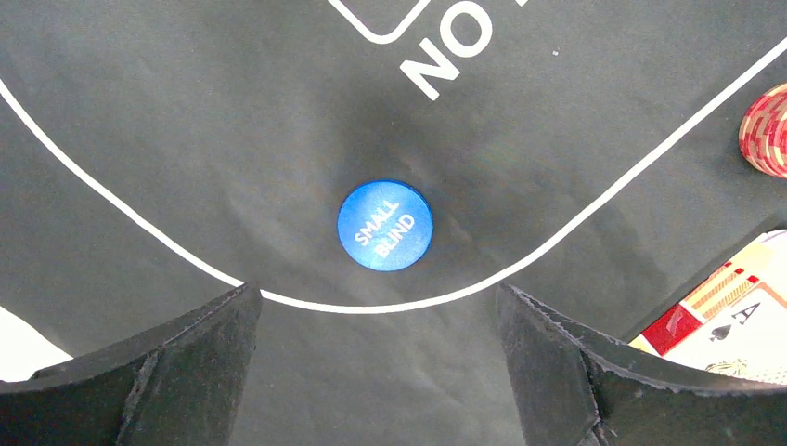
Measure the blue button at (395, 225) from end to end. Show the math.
True size ~ 4.9 cm
Edges: (338, 225), (432, 225)
Size in the image = 432 - 338 = 94 px
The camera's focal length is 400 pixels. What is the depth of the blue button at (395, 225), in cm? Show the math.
Distance from the camera = focal length * true size / size in the image = 400 * 4.9 / 94 = 20.9 cm
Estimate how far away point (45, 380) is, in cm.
6.7
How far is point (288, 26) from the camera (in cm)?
17.9
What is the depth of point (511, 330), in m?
0.131
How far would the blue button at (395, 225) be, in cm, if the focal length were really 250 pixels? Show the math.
Distance from the camera = focal length * true size / size in the image = 250 * 4.9 / 94 = 13.0 cm
